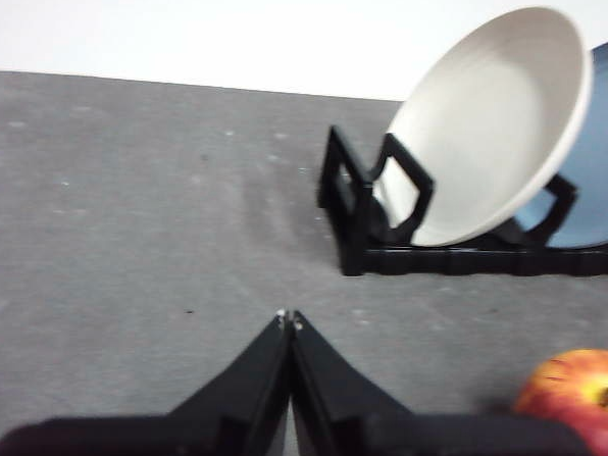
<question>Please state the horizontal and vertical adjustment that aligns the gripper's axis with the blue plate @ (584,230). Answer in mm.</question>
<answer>right: 237 and down: 57</answer>
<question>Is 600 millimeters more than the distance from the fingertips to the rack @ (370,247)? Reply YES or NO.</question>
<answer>YES.</answer>
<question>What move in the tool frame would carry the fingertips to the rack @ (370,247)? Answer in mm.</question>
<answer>right: 64, down: 65 and forward: 219</answer>
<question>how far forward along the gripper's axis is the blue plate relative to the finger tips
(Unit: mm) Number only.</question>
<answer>237</answer>
